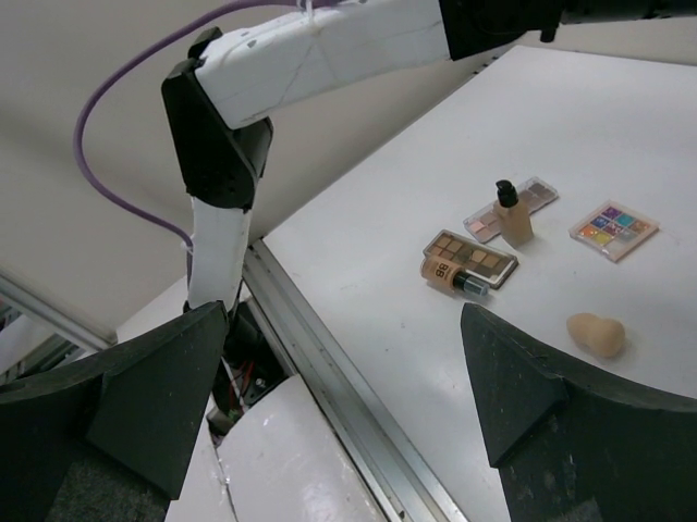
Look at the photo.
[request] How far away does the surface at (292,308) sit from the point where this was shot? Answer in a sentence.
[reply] The depth of the surface at (292,308) is 68.9 cm.
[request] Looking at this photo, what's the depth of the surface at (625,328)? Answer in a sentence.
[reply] The distance between the lens and the surface at (625,328) is 44.7 cm.
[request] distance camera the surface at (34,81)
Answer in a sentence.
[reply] Relative to the camera, the surface at (34,81) sits at a depth of 60.8 cm.
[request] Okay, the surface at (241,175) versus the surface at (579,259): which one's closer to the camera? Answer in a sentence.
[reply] The surface at (241,175) and the surface at (579,259) differ in depth, and the closer of them is the surface at (241,175).
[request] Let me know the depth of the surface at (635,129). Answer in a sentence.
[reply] The distance from the camera to the surface at (635,129) is 62.3 cm.
